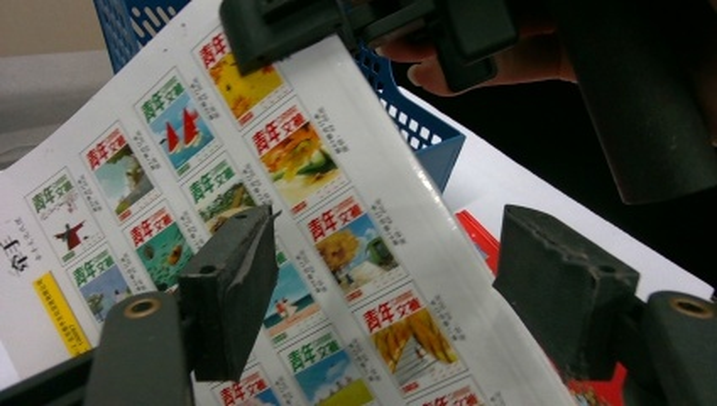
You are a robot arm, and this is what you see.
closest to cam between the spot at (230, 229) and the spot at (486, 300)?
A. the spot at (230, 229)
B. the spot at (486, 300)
A
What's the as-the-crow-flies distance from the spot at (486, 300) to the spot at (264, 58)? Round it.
4 inches.
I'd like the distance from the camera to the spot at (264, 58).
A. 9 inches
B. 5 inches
B
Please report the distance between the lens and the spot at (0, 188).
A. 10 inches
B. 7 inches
B
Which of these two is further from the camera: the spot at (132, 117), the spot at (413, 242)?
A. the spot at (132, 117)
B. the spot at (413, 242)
A
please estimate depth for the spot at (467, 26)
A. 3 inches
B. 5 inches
B
